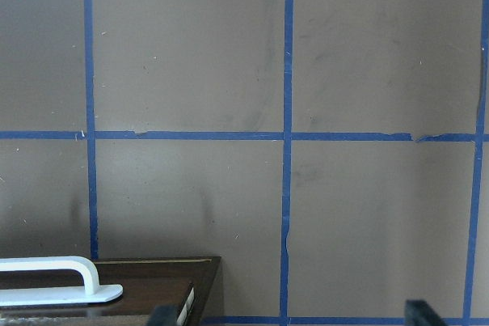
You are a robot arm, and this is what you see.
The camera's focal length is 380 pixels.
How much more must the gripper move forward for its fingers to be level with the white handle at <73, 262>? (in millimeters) Close to 187 millimeters.
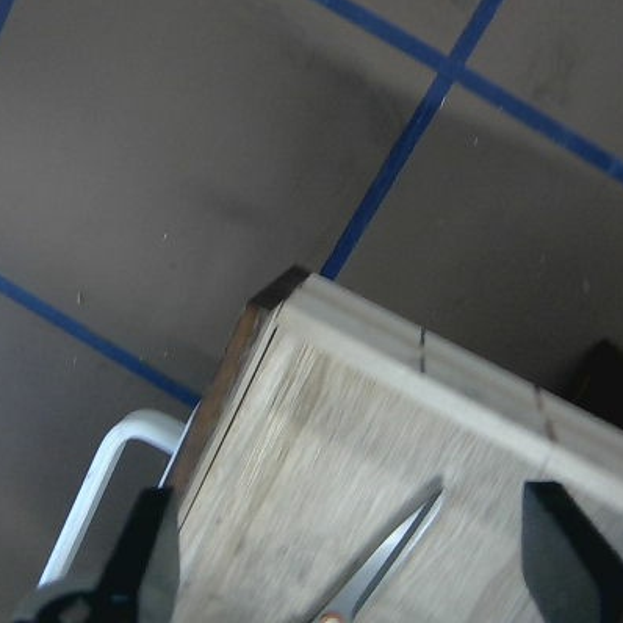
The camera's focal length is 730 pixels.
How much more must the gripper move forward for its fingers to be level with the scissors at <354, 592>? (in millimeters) Close to 157 millimeters.
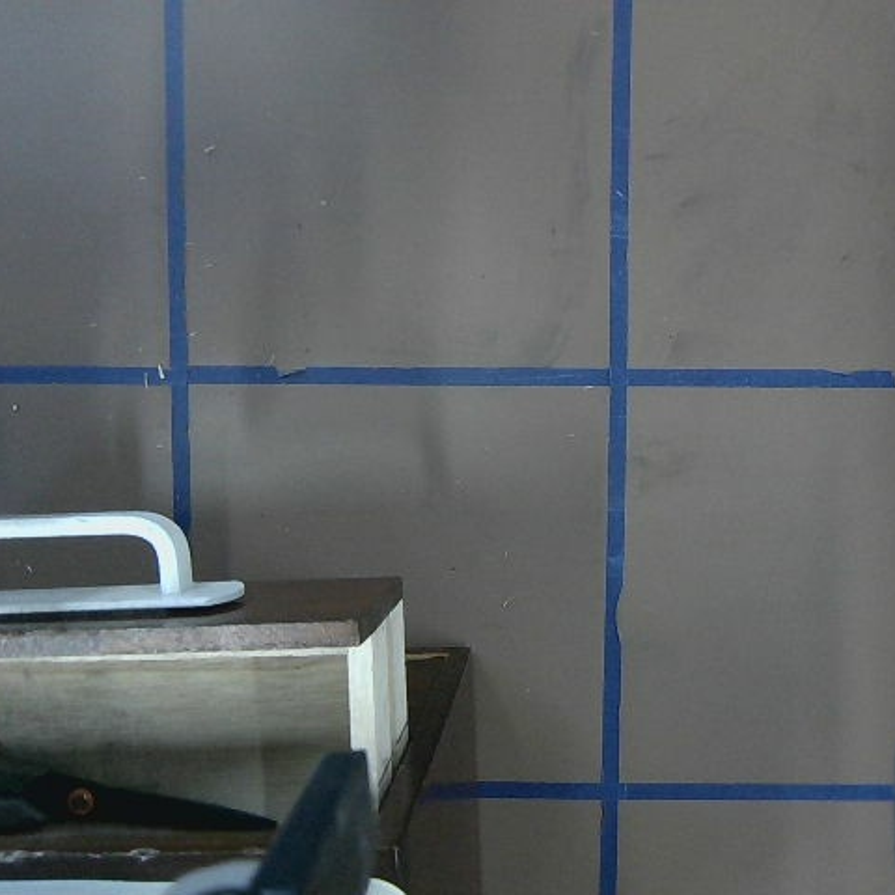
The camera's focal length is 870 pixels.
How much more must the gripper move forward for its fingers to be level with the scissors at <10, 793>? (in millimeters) Close to 174 millimeters.
